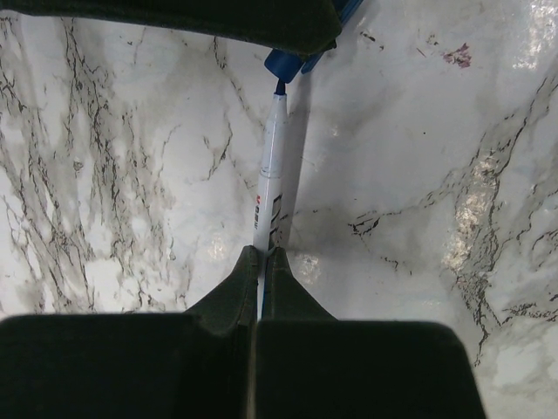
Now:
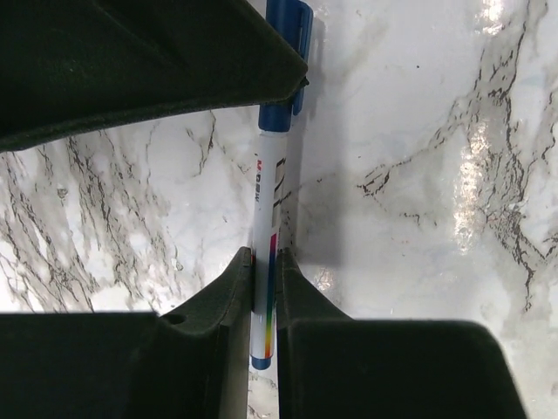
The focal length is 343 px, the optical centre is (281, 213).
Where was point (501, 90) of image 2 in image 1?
[493, 171]
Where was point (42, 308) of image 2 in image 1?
[38, 264]
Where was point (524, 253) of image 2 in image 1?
[483, 316]
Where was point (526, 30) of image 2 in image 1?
[525, 125]
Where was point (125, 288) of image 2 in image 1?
[119, 264]
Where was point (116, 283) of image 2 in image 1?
[111, 257]
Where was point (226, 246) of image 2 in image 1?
[218, 248]
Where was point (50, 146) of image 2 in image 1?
[75, 121]
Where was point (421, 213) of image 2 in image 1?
[400, 261]
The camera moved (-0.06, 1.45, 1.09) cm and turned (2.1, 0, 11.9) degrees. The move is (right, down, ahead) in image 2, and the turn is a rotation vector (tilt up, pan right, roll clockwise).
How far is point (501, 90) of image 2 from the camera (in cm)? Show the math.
In image 1: (493, 171)
Lens distortion: small
With the camera's turn undone = (493, 171) rotated by (-2.1, 0, -11.9) degrees = (480, 141)
Shift in y = 141 - 90 = 51 px
Pixels from centre = 141 - 213 = -72 px
Depth = (focal length * move down - pixels from centre * move ahead) / shift = (343 * 1.45 - (-72) * 1.09) / 51 = (497.35 - (-78.48)) / 51 = 575.83 / 51 = 11.3 cm
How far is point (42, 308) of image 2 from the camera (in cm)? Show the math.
In image 1: (38, 264)
Lens distortion: small
With the camera's turn undone = (38, 264) rotated by (-2.1, 0, -11.9) degrees = (53, 326)
Shift in y = 326 - 308 = 18 px
Pixels from centre = 326 - 213 = 113 px
Depth = (focal length * move down - pixels from centre * move ahead) / shift = (343 * 1.45 - 113 * 1.09) / 18 = (497.35 - 123.17) / 18 = 374.18 / 18 = 20.8 cm
